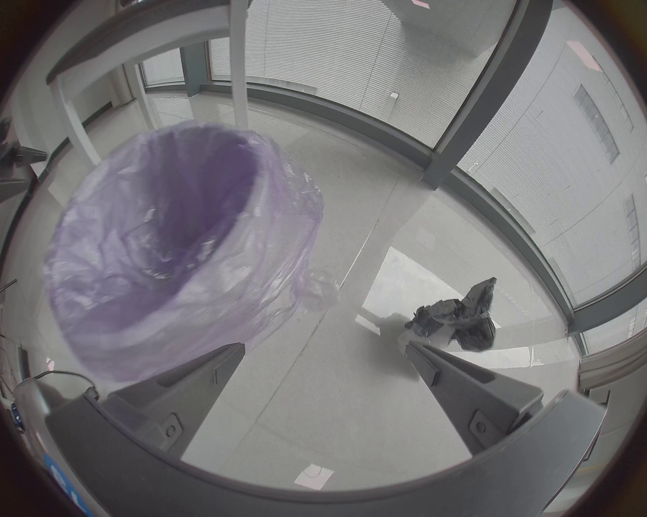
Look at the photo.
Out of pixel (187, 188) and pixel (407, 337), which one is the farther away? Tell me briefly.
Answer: Pixel (407, 337) is the more distant one.
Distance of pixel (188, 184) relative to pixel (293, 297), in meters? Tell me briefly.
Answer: 0.242 meters or so.
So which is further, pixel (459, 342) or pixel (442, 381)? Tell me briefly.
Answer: Pixel (459, 342) is further away.
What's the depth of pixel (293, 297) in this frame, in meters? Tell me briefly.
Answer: 0.316 meters.
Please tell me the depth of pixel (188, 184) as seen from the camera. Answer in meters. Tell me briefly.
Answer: Approximately 0.163 meters.
